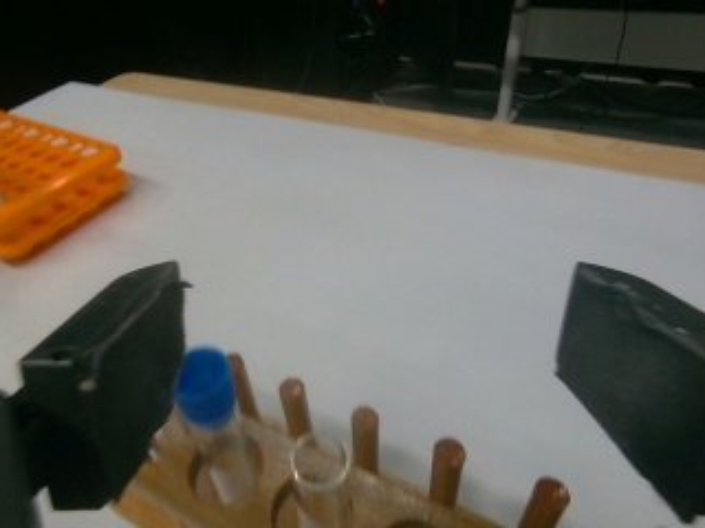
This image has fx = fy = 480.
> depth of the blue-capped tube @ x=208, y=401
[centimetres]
Around 11.7 cm.
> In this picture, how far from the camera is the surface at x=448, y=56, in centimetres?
Around 166.9 cm.
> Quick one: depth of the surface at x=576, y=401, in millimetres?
Around 249 mm.
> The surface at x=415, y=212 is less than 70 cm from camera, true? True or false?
True.
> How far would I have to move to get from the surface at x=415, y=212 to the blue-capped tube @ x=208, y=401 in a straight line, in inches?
Around 11.1 in.
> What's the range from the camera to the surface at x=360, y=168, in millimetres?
Around 429 mm.
